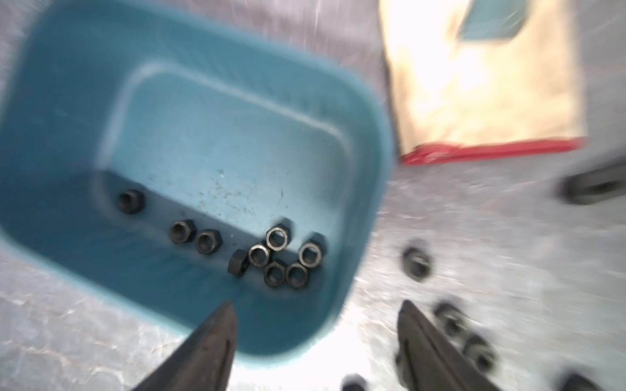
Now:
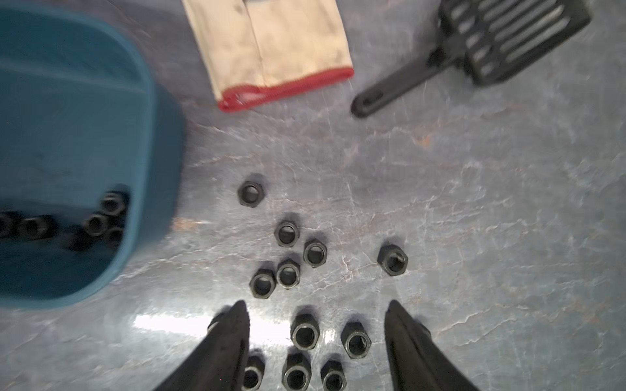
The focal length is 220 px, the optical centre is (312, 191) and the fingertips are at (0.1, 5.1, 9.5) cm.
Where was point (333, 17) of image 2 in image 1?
[560, 78]
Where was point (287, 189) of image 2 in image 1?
[455, 266]
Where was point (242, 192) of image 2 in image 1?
[410, 261]
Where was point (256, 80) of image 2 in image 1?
[454, 139]
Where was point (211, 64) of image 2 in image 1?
[405, 113]
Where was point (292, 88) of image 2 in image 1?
[492, 153]
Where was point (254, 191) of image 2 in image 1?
[422, 261]
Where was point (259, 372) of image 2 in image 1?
out of view
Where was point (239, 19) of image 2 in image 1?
[446, 65]
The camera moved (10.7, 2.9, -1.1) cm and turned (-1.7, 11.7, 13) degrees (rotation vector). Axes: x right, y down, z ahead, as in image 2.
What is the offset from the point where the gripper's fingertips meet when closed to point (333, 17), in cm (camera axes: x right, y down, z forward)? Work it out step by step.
Match in image 1: (560, 78)
Lens distortion: small
Without the rotation = (560, 78) rotated by (1.7, -11.7, -13) degrees = (454, 48)
Disparity in x = 454 − 333 = 121 px
Pixels from centre = 454 − 312 = 142 px
Depth = (focal length × move right − pixels from centre × move ahead) ÷ disparity = (220 × 10.7 − 142 × (-1.1)) ÷ 121 = (2354 − (-156.2)) ÷ 121 = 2510.2 ÷ 121 = 20.7 cm
Right of the camera ≈ 1.9 cm
Down from the camera ≈ -15.4 cm
Offset = (right, down, depth) − fingertips = (1.9, -15.4, 20.7) − (0.1, 5.1, 9.5) = (1.8, -20.5, 11.2) cm
Would closing now pinch that exact spot? no
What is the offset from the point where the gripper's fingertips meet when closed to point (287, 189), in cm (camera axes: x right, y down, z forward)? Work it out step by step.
Match in image 1: (455, 266)
Lens distortion: small
Without the rotation = (455, 266) rotated by (1.7, -11.7, -13) degrees = (408, 226)
Disparity in x = 408 − 287 = 121 px
Pixels from centre = 408 − 312 = 96 px
Depth = (focal length × move right − pixels from centre × move ahead) ÷ disparity = (220 × 10.7 − 96 × (-1.1)) ÷ 121 = (2354 − (-105.6)) ÷ 121 = 2459.6 ÷ 121 = 20.3 cm
Right of the camera = (x − centre x) × depth ÷ focal length = (287 − 312) × 20.3 ÷ 220 = -2.3 cm
Down from the camera = (y − centre y) × depth ÷ focal length = (189 − 191) × 20.3 ÷ 220 = -0.2 cm
Offset = (right, down, depth) − fingertips = (-2.3, -0.2, 20.3) − (0.1, 5.1, 9.5) = (-2.4, -5.3, 10.8) cm
Would closing now pinch that exact spot? no
